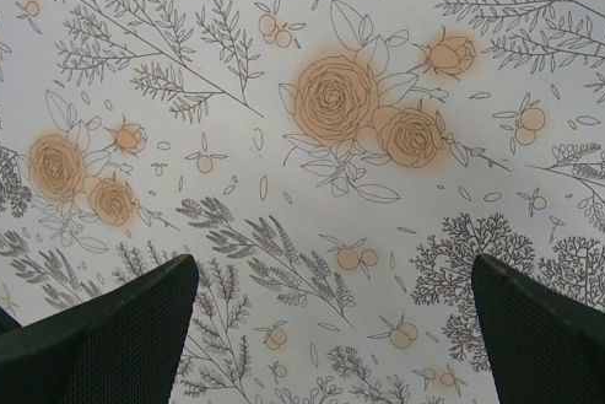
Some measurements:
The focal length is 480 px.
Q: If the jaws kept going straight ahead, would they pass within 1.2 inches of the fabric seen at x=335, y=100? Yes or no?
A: Yes
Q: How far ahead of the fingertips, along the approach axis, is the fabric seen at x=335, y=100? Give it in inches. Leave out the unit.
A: 4.0
